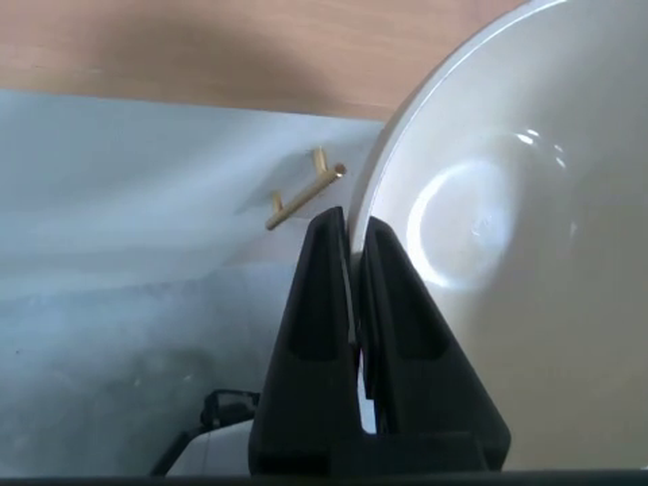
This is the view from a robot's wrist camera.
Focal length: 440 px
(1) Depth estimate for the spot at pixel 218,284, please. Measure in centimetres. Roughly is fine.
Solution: 95 cm
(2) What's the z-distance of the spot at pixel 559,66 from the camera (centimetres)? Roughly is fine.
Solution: 13 cm
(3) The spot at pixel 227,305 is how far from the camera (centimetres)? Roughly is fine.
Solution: 95 cm
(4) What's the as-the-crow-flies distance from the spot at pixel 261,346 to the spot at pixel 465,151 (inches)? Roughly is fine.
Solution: 35 in
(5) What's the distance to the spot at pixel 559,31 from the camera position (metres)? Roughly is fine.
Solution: 0.12 m
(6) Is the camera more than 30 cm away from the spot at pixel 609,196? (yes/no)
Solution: No
